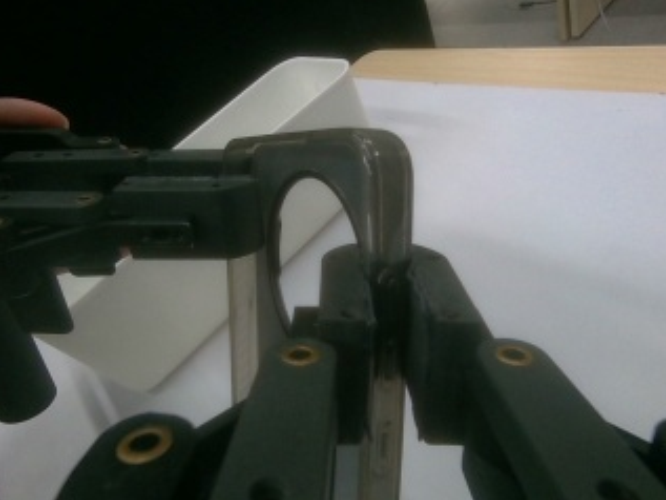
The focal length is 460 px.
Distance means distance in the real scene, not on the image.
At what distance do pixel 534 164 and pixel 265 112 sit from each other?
0.222 meters

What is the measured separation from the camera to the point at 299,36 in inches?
41.85

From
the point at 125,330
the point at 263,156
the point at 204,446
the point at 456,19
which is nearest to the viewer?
the point at 204,446

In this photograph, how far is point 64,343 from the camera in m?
0.275

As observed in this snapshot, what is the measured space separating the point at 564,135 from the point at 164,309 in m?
0.305

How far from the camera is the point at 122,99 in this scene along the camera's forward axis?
839mm

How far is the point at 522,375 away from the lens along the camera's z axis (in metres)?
0.066

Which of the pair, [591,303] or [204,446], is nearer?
[204,446]

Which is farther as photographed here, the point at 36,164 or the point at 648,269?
the point at 648,269

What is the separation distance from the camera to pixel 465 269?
0.931 feet

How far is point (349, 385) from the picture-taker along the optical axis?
7.6 centimetres

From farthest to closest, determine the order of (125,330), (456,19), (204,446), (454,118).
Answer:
(456,19)
(454,118)
(125,330)
(204,446)

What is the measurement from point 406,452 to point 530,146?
0.236 m

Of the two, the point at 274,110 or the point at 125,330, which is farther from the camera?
the point at 274,110

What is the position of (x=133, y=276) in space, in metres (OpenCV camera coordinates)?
(-0.123, 0.016, 0.282)

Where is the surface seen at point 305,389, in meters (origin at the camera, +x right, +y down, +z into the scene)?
(-0.004, 0.019, 0.063)

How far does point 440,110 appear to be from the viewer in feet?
1.368

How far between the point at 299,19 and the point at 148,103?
16.42 inches

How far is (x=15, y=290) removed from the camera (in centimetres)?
12.2

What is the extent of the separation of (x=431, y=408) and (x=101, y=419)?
0.326m

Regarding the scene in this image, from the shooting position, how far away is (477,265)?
28.1 centimetres

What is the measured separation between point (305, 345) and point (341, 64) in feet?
1.008

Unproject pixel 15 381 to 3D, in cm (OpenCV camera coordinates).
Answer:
(-14.2, 5.9, 20.5)
